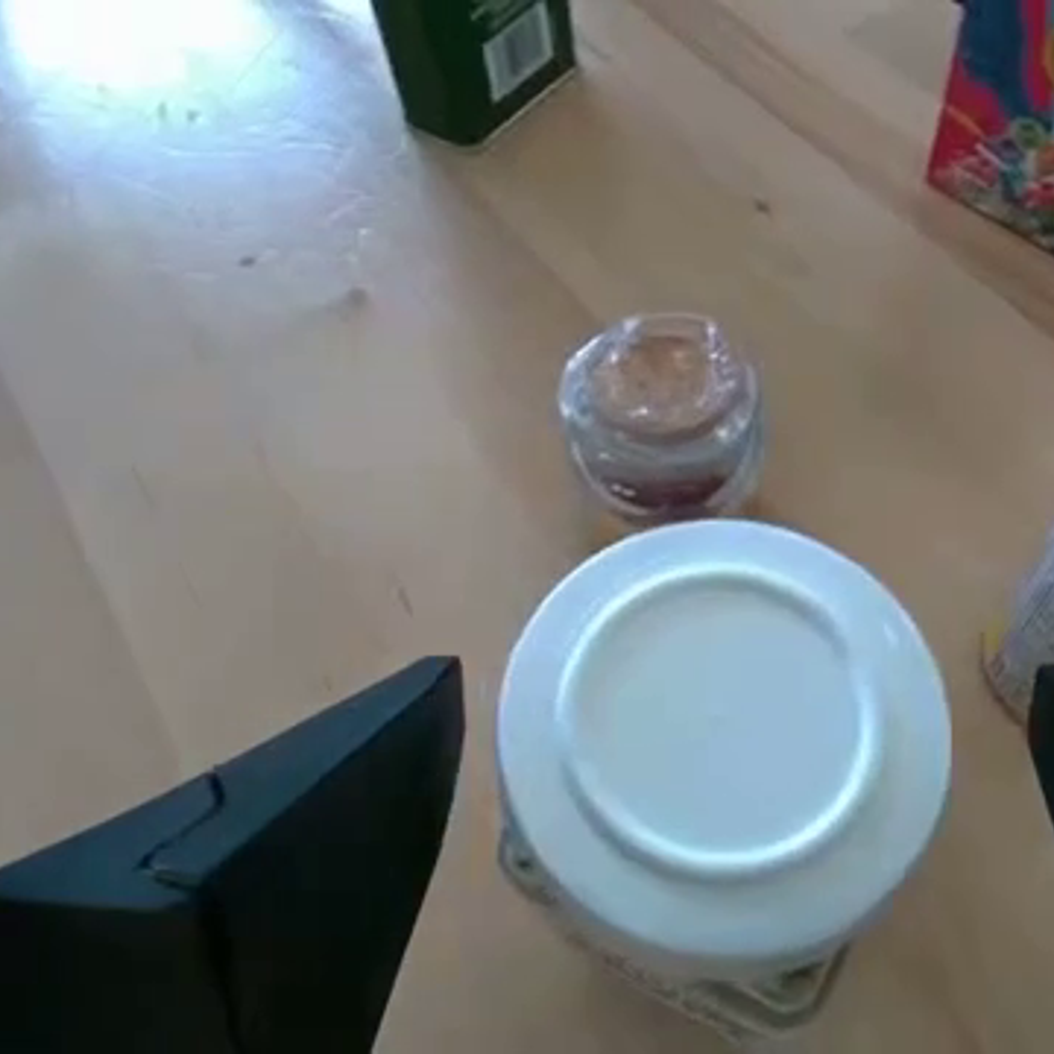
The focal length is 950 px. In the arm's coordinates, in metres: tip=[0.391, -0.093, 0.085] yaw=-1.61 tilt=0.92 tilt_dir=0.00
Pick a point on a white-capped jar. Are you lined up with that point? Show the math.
White-capped jar: pixel (721, 707)
Where the gripper would land if lowered vertically: (743, 701)
Gap right in the picture: about -0.003 m
Gap up in the picture: about -0.007 m
Picture right, in the arm's axes = (cos(yaw), sin(yaw)) = (cos(-1.61), sin(-1.61)) = (-0.039, -0.999)
Picture up, in the arm's axes = (-sin(yaw), cos(yaw)) = (0.999, -0.039)
Move = gap right * picture right + gap up * picture up = -0.003 * (-0.039, -0.999) + (-0.007) * (0.999, -0.039) = (-0.007, 0.003) m
New position = tip + move = (0.391, -0.093) + (-0.007, 0.003) = (0.384, -0.090) m
Distance to move = sqrt((-0.007)^2 + 0.003^2) = 0.008 m
Lined up (within 0.02 m)? 0.008 < 0.02, so yes
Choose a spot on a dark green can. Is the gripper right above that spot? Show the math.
Dark green can: pixel (481, 54)
Where the gripper would land if lowered vertically: (743, 701)
Gap right in the picture: about -0.066 m
Gap up in the picture: about 0.229 m
Picture right, in the arm's axes = (cos(yaw), sin(yaw)) = (cos(-1.61), sin(-1.61)) = (-0.039, -0.999)
Picture up, in the arm's axes = (-sin(yaw), cos(yaw)) = (0.999, -0.039)
Move = gap right * picture right + gap up * picture up = -0.066 * (-0.039, -0.999) + 0.229 * (0.999, -0.039) = (0.231, 0.057) m
New position = tip + move = (0.391, -0.093) + (0.231, 0.057) = (0.622, -0.036) m
Distance to move = sqrt(0.231^2 + 0.057^2) = 0.238 m
Lined up (within 0.02 m)? 0.238 >= 0.02, so no
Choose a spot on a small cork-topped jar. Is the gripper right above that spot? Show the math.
Small cork-topped jar: pixel (663, 414)
Where the gripper would land if lowered vertically: (743, 701)
Gap right in the picture: about -0.011 m
Gap up in the picture: about 0.070 m
Picture right, in the arm's axes = (cos(yaw), sin(yaw)) = (cos(-1.61), sin(-1.61)) = (-0.039, -0.999)
Picture up, in the arm's axes = (-sin(yaw), cos(yaw)) = (0.999, -0.039)
Move = gap right * picture right + gap up * picture up = -0.011 * (-0.039, -0.999) + 0.070 * (0.999, -0.039) = (0.070, 0.008) m
New position = tip + move = (0.391, -0.093) + (0.070, 0.008) = (0.461, -0.085) m
Distance to move = sqrt(0.070^2 + 0.008^2) = 0.070 m
Lined up (within 0.02 m)? 0.070 >= 0.02, so no
